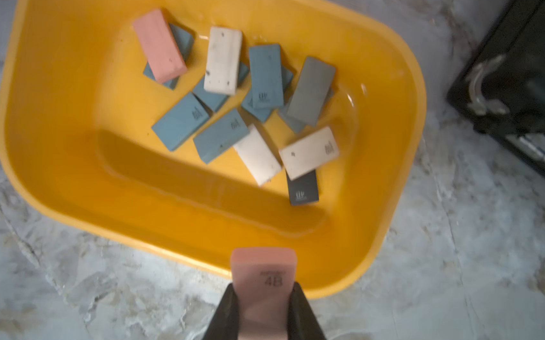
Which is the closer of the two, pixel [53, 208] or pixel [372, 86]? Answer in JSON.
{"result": "pixel [53, 208]"}
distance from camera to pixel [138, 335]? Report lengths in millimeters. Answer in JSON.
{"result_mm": 206}
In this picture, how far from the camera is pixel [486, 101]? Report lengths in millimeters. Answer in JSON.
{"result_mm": 164}
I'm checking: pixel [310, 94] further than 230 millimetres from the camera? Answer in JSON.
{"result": false}
